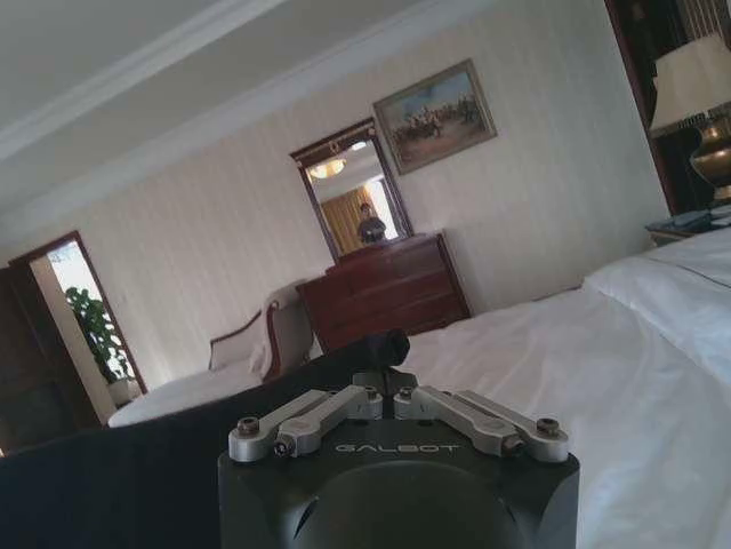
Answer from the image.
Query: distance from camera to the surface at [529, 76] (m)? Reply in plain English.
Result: I'd estimate 3.28m.
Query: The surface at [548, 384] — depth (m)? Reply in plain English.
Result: 0.94m from the camera.
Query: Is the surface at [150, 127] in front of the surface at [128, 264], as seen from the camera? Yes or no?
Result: Yes.
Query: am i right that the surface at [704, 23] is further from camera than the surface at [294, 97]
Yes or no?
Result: No.
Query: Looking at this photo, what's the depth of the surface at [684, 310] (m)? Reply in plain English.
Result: 0.95m.
